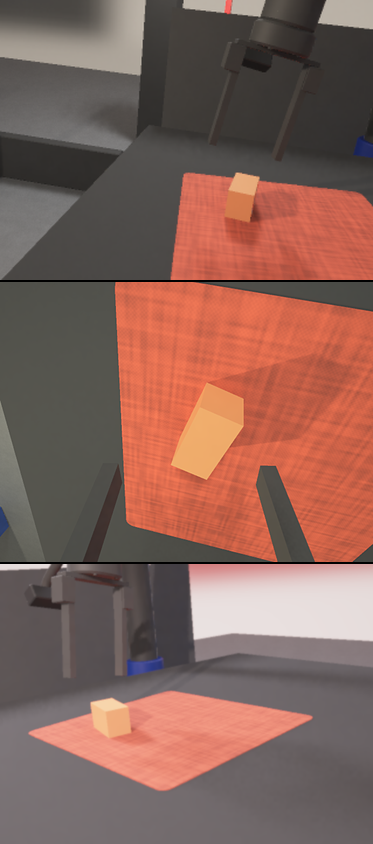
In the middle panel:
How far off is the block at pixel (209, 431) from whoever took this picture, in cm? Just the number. 16.6
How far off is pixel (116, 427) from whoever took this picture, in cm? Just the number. 23.1
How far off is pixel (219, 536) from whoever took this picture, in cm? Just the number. 30.1
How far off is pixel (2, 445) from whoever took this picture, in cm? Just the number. 127.9
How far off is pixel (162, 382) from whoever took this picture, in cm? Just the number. 19.2
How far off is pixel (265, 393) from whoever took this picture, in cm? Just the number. 18.1
